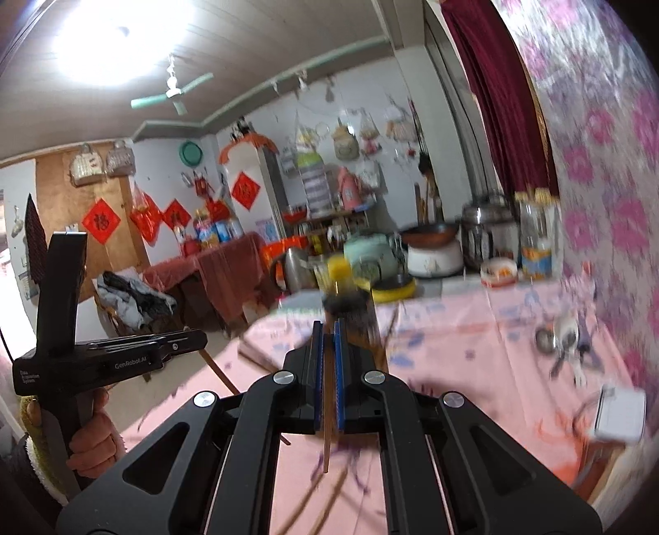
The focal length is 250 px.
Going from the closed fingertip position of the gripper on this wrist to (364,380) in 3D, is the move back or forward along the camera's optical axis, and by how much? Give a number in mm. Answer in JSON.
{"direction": "back", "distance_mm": 49}

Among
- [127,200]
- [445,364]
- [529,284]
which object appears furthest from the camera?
[127,200]

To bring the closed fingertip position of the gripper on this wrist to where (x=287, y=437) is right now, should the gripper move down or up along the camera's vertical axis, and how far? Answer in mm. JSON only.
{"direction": "down", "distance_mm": 265}

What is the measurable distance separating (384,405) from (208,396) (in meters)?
0.06

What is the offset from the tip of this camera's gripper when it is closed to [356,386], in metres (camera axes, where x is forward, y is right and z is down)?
(-0.048, 0.008, 0.007)

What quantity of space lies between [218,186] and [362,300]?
320.6cm

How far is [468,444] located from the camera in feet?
0.15

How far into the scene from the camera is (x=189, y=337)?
7.47 inches

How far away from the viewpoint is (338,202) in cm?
238.7

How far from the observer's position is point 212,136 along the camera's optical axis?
288.0 cm

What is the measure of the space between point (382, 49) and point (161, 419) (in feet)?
9.39

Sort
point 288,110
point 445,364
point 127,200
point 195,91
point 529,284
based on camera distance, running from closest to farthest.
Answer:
point 445,364, point 529,284, point 195,91, point 127,200, point 288,110

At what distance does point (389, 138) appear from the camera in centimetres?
222.5

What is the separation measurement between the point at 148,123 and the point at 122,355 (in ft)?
9.32

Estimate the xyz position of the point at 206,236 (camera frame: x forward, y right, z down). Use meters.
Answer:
(1.851, -0.986, -0.218)

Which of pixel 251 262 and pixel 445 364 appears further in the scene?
pixel 251 262

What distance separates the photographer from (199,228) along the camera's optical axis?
1836 mm

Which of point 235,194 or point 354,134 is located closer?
point 354,134

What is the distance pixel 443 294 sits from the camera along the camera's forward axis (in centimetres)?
70.8

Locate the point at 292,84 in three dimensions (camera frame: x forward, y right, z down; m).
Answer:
(2.139, -0.392, -1.858)

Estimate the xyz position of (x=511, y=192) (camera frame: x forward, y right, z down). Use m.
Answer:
(0.812, 0.743, -0.290)

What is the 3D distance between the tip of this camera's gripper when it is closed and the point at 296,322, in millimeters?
668

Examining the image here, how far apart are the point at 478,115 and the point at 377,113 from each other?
0.99m

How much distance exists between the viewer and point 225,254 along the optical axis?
1.94 meters

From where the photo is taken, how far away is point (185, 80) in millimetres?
1458

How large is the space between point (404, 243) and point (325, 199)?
4.695 ft

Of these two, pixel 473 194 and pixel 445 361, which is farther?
pixel 473 194
